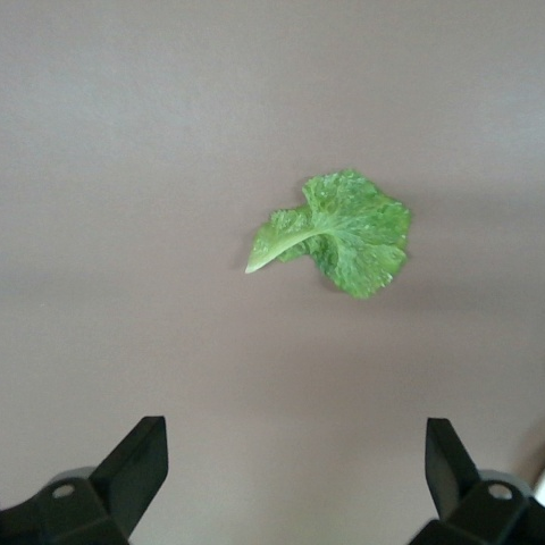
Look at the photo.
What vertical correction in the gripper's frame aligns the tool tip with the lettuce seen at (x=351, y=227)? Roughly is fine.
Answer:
up: 3 inches
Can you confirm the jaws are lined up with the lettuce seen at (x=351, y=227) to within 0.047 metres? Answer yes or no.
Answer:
no
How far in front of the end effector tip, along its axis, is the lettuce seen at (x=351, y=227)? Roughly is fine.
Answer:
11 inches
